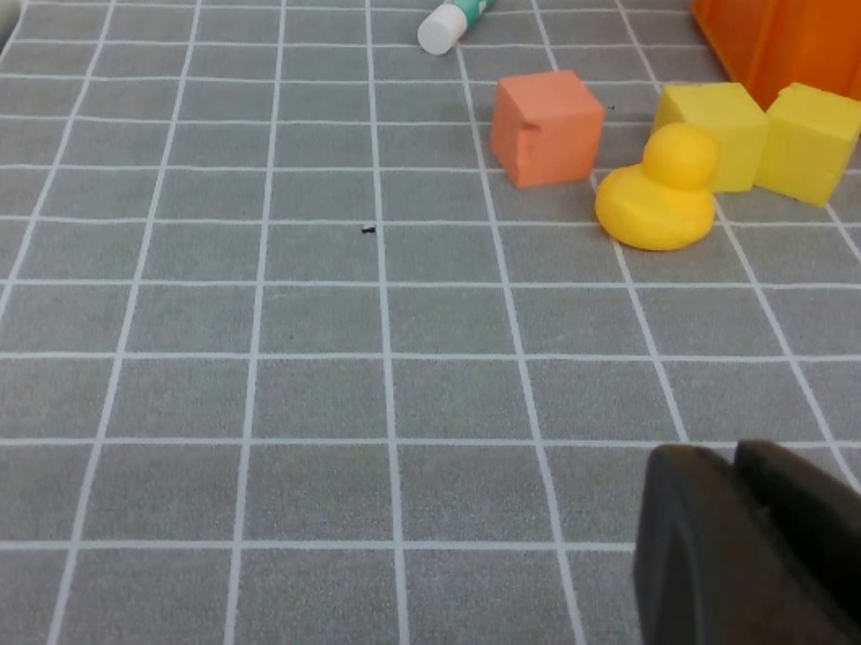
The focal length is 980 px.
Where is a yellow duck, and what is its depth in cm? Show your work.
Pixel: (653, 205)
Opposite edges: (651, 250), (661, 128)
Size in the image = sqrt((661 - 651)^2 + (250 - 128)^2) = 122 px
Actual size ≈ 5.5 cm
Distance = focal length * actual size / size in the image = 980 * 5.5 / 122 = 44.2 cm
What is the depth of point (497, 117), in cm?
47.5
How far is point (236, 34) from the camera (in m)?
0.585
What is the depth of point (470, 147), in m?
0.492
